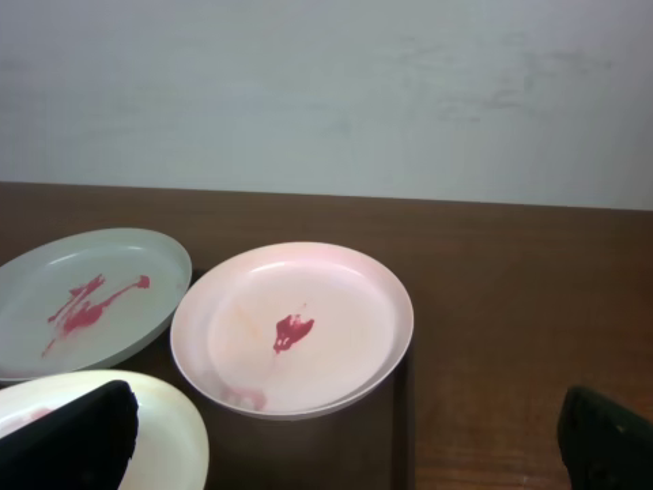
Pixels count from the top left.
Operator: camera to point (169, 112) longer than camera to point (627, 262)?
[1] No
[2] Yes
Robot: 2
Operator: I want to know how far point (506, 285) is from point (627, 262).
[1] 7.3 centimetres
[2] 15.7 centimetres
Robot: 2
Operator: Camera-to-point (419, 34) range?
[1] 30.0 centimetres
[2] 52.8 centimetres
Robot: 2
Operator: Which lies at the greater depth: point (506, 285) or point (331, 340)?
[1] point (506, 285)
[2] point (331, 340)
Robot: 1
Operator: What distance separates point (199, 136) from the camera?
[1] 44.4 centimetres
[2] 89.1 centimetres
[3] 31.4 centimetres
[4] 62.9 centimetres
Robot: 4
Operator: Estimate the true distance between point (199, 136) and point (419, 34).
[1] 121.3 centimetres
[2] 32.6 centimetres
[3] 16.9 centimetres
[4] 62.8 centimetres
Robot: 2
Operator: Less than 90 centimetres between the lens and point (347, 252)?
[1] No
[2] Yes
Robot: 2
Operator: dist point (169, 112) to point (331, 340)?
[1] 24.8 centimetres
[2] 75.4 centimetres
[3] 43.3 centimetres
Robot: 3
